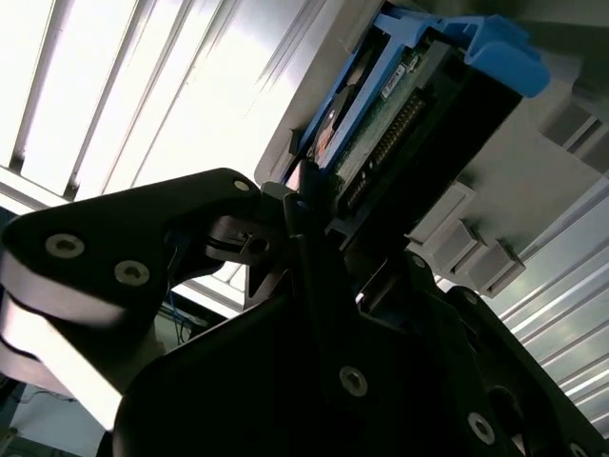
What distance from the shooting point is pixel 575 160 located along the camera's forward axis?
0.807 feet

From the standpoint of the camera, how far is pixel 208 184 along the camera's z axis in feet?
0.350

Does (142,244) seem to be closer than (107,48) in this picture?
Yes

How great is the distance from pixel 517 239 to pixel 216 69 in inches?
9.60

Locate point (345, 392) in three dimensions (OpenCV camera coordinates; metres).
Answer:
(0.007, 0.028, 0.064)

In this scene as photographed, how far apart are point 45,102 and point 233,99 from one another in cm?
12.6

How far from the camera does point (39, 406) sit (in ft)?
5.517

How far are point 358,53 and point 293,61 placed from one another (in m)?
0.051

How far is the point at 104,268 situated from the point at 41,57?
0.233 m

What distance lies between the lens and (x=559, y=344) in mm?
349

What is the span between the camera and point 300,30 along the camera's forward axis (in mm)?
218

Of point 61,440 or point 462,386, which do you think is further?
point 61,440

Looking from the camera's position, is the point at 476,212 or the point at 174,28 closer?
the point at 174,28

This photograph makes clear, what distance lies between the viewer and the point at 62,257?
6.7 centimetres

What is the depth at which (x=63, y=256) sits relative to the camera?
2.66 inches

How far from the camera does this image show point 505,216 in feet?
0.885

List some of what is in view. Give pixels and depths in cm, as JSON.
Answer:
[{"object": "disk", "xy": [400, 114], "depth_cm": 11.0}]

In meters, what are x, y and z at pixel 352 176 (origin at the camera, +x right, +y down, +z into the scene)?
(0.016, -0.016, 0.124)
